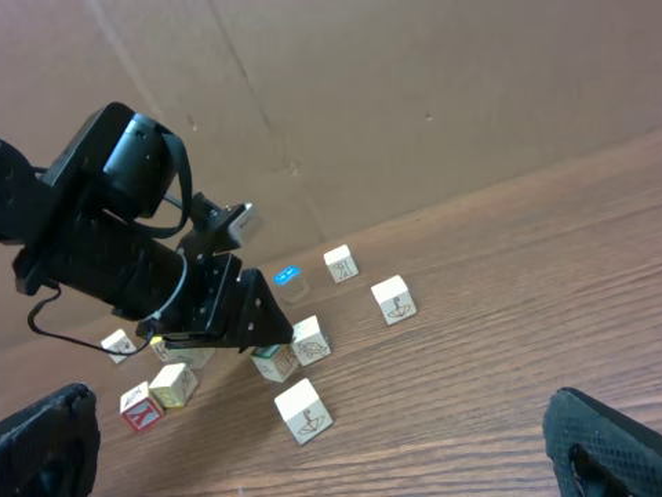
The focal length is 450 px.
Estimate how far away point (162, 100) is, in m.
0.590
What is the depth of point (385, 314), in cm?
41.5
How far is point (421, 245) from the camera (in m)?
0.528
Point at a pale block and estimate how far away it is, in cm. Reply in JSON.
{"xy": [306, 418], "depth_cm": 33.2}
